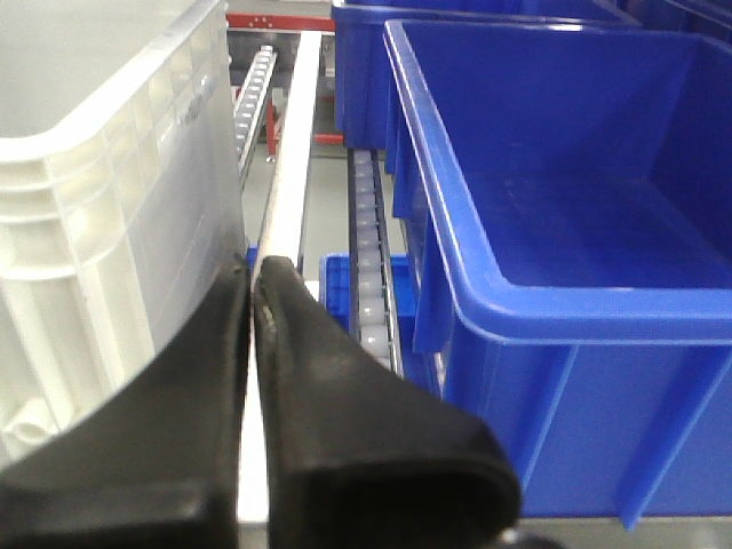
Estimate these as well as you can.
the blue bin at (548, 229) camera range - 57 centimeters
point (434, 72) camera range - 59 centimeters
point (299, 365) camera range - 8 centimeters
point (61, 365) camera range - 26 centimeters
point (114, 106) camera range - 23 centimeters
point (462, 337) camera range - 24 centimeters
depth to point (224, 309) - 10 centimeters
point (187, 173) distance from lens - 36 centimeters
